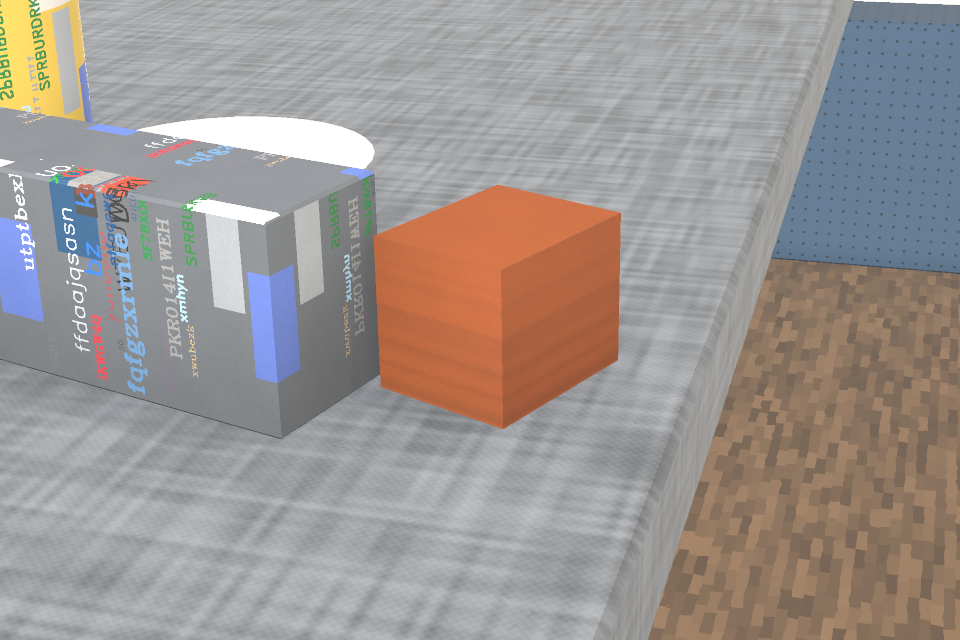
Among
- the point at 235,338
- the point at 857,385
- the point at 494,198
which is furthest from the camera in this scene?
the point at 857,385

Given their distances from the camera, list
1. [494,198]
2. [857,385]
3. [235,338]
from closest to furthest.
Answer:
[235,338] < [494,198] < [857,385]

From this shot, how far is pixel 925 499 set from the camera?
213.2 centimetres

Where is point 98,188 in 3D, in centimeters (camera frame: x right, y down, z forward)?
(-7.9, -2.7, 31.8)

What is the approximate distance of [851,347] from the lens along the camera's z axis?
102.61 inches

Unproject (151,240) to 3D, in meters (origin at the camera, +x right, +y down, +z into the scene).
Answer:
(-0.067, -0.016, 0.314)

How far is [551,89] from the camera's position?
0.571 meters

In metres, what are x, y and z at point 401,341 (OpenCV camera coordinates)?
(-0.017, 0.005, 0.329)

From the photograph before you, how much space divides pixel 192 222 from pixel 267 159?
3.3 cm

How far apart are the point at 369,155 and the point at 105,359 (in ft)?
0.394

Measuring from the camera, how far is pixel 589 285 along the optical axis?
0.332 meters

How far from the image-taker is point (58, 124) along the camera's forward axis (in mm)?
362

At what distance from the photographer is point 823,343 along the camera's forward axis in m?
2.624

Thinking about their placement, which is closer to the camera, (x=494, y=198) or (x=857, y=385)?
(x=494, y=198)

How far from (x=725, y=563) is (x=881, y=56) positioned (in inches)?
47.22

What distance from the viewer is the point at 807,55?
24.13 inches

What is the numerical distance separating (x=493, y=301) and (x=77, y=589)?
3.86 inches

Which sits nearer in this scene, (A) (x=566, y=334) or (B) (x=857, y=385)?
(A) (x=566, y=334)

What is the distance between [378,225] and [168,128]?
0.075 m

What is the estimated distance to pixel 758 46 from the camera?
62.9cm

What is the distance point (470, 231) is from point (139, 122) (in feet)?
0.819

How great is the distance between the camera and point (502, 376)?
0.313 metres

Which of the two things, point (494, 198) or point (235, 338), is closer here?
point (235, 338)
